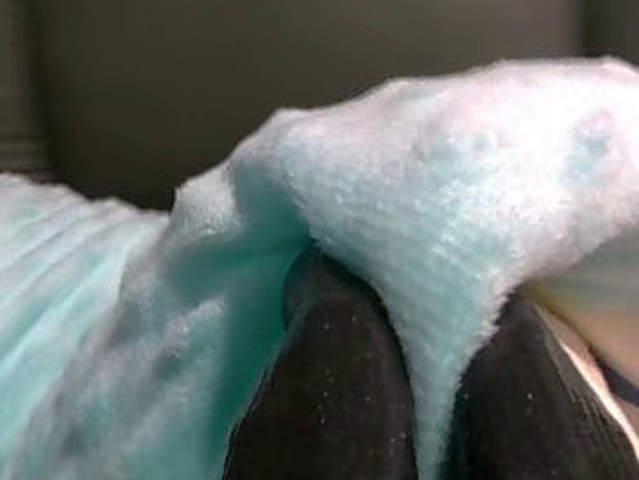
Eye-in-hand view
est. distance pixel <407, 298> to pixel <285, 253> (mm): 29
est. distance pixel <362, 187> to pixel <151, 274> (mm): 46
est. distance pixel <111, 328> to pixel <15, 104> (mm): 788
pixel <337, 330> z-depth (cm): 7
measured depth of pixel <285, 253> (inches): 4
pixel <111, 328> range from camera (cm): 12
